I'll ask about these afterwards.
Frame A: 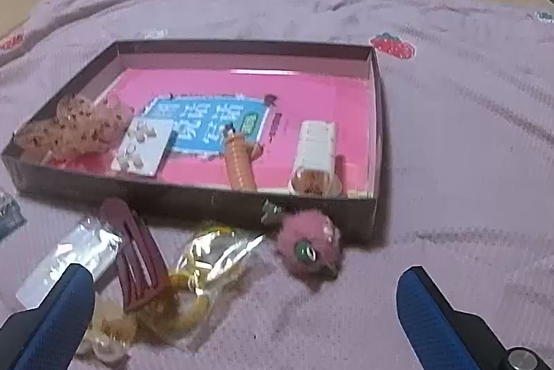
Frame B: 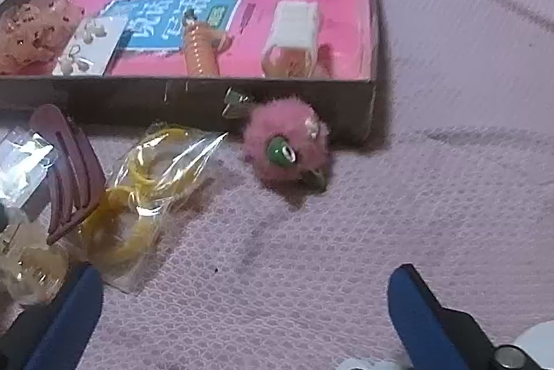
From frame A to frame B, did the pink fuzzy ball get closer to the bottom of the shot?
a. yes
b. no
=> b. no
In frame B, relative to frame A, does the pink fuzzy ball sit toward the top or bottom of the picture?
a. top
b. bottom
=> a. top
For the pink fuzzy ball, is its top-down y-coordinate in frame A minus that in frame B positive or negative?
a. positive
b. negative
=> a. positive
